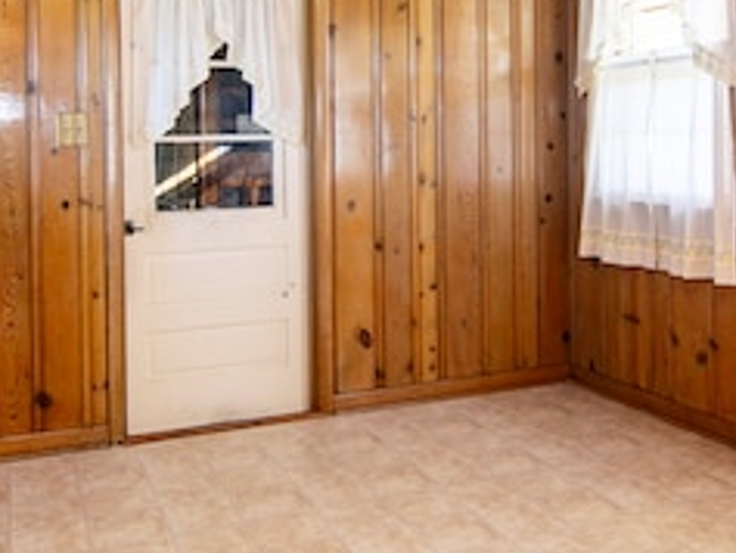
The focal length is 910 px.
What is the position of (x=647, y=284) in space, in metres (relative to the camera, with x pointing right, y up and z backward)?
(1.33, -0.02, -4.31)

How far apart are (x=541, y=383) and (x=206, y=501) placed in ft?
6.82

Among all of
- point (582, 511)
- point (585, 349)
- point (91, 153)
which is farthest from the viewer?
point (585, 349)

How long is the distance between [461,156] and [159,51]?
1584 mm

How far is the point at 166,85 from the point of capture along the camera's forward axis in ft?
13.2

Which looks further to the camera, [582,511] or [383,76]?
[383,76]

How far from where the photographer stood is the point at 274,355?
4.40m

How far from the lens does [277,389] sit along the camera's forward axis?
442 centimetres

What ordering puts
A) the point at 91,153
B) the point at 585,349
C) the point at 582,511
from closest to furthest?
the point at 582,511, the point at 91,153, the point at 585,349

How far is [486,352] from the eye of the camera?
4765 millimetres

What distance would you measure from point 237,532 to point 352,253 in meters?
1.59

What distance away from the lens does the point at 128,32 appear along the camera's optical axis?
392cm

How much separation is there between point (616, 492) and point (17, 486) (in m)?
2.26

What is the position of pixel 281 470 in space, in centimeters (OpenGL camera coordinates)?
(-34, -75, -376)

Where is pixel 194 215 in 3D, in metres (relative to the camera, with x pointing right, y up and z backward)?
(-0.79, 0.29, -4.18)

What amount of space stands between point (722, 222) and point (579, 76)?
46.1 inches

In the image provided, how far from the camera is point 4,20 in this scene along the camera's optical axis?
3713 mm

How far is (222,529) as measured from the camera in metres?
3.23

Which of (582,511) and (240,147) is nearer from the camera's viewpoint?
(582,511)

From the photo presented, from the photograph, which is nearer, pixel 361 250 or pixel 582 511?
pixel 582 511

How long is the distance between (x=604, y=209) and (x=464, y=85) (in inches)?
36.9

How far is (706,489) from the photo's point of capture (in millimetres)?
3449

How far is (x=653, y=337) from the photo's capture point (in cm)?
430
